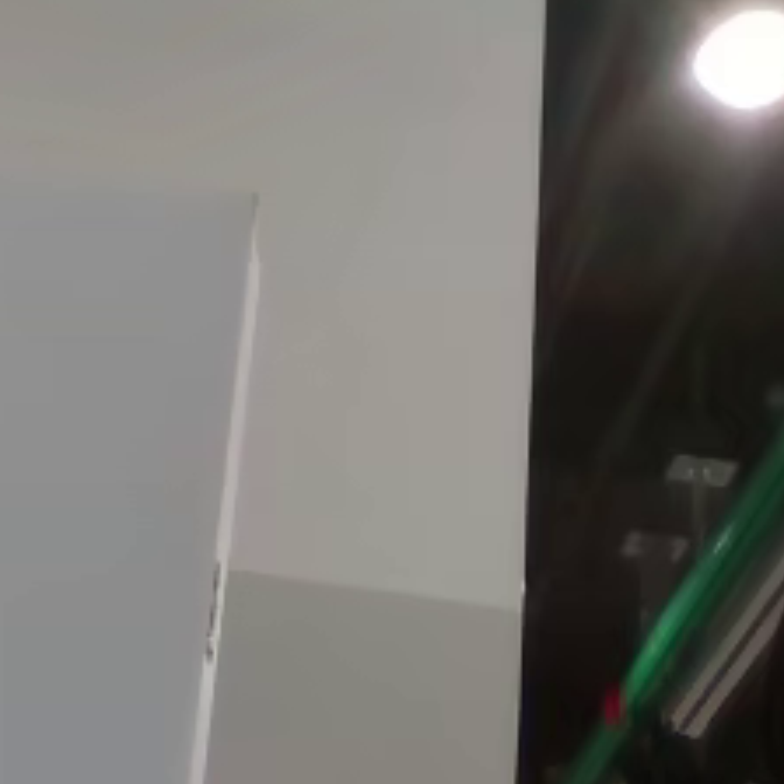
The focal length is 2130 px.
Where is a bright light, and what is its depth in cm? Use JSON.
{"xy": [750, 54], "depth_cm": 372.7}
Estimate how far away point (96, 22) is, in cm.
240.1
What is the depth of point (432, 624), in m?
2.09
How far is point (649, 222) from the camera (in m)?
4.42
